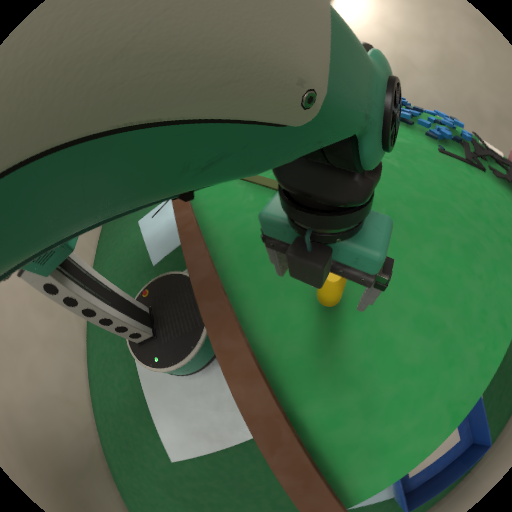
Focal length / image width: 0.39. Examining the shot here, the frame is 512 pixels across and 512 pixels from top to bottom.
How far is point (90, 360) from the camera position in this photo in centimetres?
114.0

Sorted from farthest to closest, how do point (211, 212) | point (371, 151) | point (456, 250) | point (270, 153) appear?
point (211, 212) > point (456, 250) > point (371, 151) > point (270, 153)

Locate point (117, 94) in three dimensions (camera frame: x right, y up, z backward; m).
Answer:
(-0.012, 0.014, -0.010)

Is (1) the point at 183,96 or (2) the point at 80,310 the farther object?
(2) the point at 80,310

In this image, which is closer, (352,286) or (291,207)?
(291,207)

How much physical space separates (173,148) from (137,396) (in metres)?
1.515

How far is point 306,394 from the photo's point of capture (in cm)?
22.0

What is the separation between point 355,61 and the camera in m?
0.029

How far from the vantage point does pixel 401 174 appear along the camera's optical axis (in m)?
0.418

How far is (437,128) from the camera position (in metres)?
0.478

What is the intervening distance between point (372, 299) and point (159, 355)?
96.3cm

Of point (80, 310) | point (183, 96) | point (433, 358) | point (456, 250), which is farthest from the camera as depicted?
point (80, 310)

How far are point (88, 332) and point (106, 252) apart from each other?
1.009 metres

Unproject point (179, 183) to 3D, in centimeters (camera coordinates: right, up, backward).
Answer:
(-1.5, 1.4, -3.5)

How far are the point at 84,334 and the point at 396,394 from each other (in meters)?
2.188

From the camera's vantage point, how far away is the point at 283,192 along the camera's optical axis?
0.443 ft

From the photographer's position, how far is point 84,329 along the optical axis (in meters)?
1.318

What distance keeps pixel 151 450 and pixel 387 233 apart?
5.022ft

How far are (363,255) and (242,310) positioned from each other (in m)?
0.234

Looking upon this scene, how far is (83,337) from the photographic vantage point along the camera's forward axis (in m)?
1.254

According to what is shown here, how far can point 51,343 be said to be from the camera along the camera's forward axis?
2.821 ft

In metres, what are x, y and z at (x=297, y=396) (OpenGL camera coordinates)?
(0.057, -0.191, -0.222)

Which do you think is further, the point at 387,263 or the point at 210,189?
the point at 210,189
